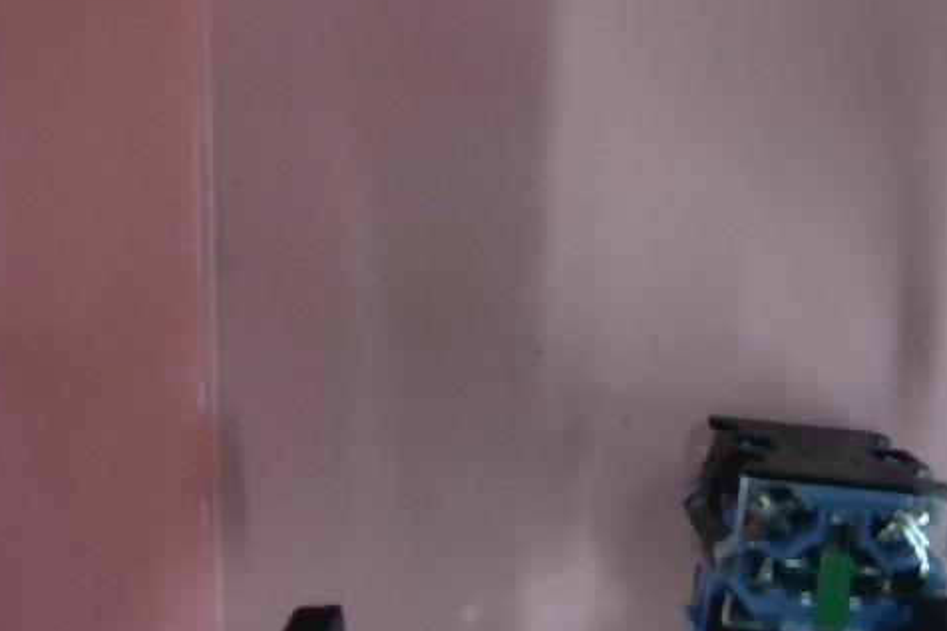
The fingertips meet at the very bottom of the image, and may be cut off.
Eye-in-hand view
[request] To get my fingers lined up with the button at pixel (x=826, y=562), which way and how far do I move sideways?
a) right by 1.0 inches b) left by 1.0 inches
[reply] a
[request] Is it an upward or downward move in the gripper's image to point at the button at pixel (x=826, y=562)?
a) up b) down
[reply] a
